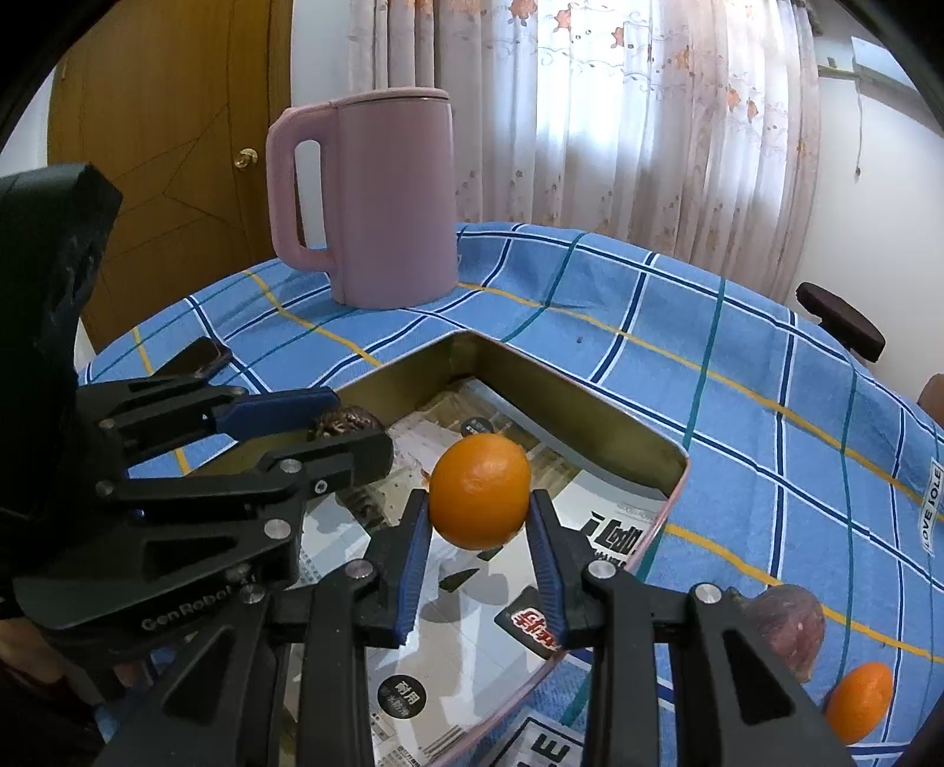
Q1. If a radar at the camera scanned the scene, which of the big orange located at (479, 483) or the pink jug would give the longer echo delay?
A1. the pink jug

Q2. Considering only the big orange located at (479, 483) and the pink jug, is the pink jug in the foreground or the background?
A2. the background

